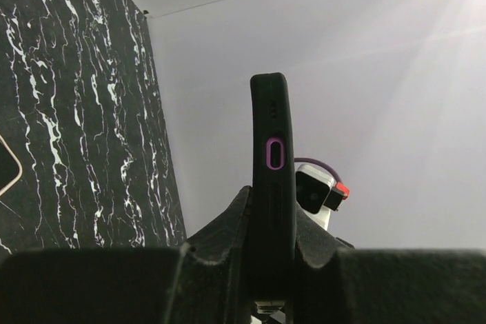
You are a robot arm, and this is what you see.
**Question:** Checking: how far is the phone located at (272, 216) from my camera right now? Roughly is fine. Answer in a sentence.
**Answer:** That's 9 cm.

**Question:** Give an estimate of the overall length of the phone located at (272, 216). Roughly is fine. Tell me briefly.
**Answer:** close to 8 cm

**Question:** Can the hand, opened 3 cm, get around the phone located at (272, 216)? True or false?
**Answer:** True

